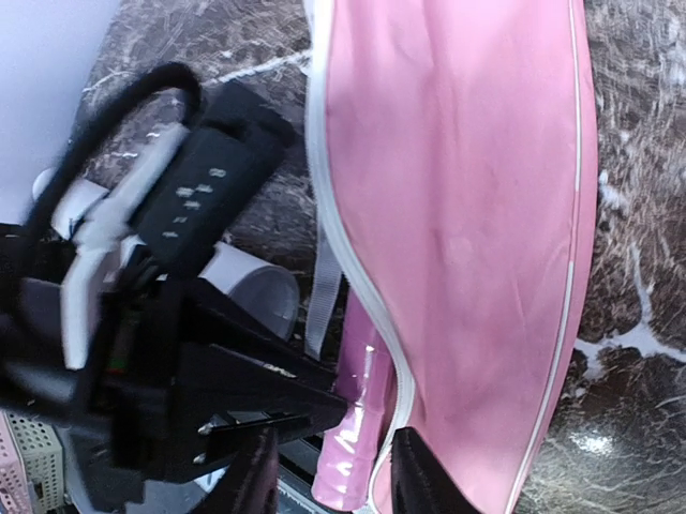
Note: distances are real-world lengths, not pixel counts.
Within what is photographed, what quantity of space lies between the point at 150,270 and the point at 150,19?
1.309ft

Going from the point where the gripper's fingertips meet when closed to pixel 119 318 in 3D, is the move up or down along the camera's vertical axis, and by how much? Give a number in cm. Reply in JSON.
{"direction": "up", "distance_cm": 3.1}

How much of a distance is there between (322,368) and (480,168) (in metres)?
0.11

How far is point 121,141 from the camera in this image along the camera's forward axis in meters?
0.35

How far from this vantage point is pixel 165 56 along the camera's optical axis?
316mm

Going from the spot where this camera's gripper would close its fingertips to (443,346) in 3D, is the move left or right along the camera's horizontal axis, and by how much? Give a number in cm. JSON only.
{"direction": "right", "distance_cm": 4.9}

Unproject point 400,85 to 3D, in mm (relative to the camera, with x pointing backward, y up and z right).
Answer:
(-162, 83, 33)

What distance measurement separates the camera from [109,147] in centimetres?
36.2

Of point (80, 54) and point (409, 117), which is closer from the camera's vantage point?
point (409, 117)

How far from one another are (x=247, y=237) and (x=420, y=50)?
0.16m

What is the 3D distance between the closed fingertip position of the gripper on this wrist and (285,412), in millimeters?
55

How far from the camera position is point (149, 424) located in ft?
0.29

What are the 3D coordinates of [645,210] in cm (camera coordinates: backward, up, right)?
(-12.4, 2.1, 14.2)

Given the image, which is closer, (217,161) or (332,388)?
(217,161)

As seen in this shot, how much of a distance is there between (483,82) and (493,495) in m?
0.20

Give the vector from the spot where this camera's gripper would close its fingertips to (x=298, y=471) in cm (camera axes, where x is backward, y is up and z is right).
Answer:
(-11.6, -8.6, -2.3)

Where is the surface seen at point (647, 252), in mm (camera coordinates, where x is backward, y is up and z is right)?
(-123, 2, 141)

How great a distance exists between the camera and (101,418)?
3.01 inches

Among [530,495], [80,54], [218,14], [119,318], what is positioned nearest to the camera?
[119,318]

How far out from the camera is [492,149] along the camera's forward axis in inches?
5.99

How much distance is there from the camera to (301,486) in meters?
0.21

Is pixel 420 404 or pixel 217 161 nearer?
pixel 217 161

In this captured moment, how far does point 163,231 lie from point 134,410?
2.01 inches

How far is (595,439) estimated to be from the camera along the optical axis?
0.13 meters

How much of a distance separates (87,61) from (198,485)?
0.61 meters

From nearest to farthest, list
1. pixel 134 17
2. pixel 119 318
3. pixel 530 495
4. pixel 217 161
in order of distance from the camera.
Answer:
1. pixel 217 161
2. pixel 119 318
3. pixel 530 495
4. pixel 134 17

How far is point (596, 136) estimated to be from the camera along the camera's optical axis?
135 millimetres
